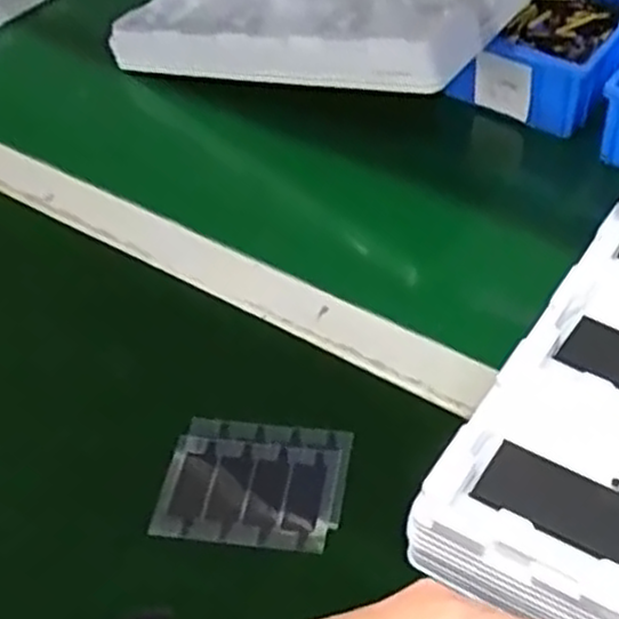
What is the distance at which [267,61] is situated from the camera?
0.651 metres

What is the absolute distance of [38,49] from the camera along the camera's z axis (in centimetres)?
78.7

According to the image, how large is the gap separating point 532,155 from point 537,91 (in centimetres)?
5.6

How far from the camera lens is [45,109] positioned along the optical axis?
81.2cm

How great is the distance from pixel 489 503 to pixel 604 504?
2.22 inches

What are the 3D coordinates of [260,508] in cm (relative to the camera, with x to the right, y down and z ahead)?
(-2.5, 10.8, 42.9)

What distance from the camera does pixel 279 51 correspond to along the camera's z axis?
63.4cm

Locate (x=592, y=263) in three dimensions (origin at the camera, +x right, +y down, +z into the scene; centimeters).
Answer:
(16.9, -2.6, 47.4)

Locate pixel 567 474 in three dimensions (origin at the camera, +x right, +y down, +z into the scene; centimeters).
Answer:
(12.7, 8.1, 37.6)

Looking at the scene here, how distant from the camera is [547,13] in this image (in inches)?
29.70

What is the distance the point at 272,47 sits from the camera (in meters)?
0.639

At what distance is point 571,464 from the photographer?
379mm

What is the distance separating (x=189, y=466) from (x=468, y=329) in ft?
1.160

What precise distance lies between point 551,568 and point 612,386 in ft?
0.388

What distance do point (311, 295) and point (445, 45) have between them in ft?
0.617

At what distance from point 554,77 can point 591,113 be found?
0.042 metres

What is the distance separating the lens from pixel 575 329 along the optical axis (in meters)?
0.441

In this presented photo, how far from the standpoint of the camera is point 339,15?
0.647m
